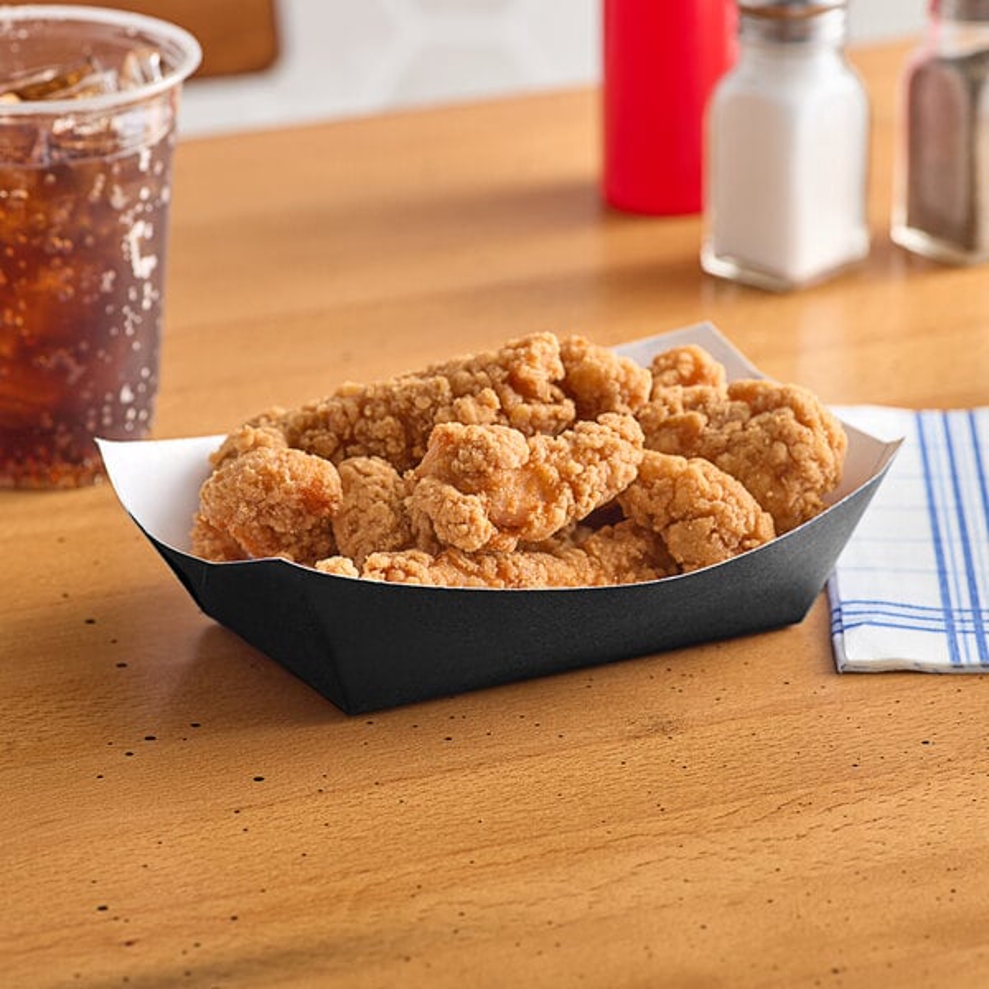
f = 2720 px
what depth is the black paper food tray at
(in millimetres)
576 mm
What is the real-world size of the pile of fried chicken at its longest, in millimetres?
143 mm
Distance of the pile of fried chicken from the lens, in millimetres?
589 mm
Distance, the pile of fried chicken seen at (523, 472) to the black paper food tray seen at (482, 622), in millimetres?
36 mm
